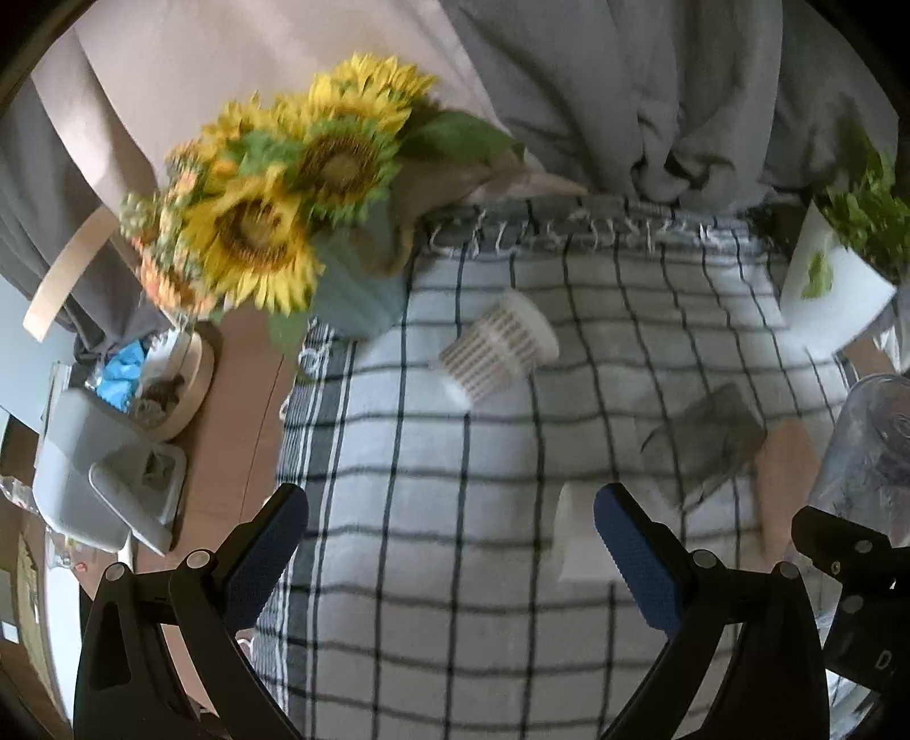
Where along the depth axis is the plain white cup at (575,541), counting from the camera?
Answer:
17.8 cm
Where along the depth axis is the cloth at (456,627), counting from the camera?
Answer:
21.8 cm
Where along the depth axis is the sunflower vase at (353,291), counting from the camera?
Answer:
30.1 cm
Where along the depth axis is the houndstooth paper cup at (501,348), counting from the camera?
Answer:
26.5 cm
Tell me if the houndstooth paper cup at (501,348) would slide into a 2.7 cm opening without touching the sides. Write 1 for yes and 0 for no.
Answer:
0
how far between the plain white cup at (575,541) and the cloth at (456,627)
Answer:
12.0 cm
